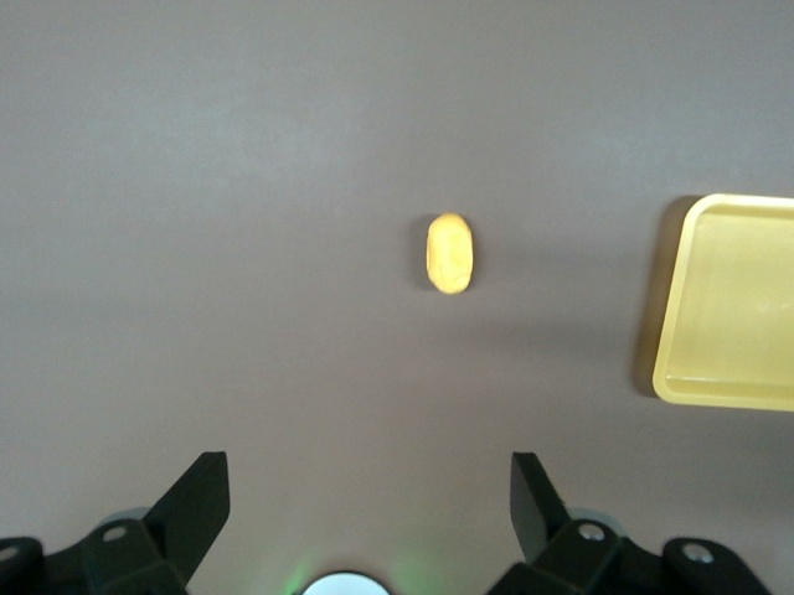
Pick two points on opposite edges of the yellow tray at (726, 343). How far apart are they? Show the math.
True span ≈ 26.6 cm
Edges: (723, 195), (723, 405)
Apparent span = 405 - 195 = 210 px
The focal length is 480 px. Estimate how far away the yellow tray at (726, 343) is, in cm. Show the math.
Depth = focal length · true span / apparent span = 480 · 26.6 / 210 = 60.8 cm
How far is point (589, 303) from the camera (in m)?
0.602
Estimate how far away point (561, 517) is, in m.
0.116
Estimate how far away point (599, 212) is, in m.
0.577
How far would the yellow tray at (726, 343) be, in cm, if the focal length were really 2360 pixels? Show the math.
Depth = focal length · true span / apparent span = 2360 · 26.6 / 210 = 298.9 cm
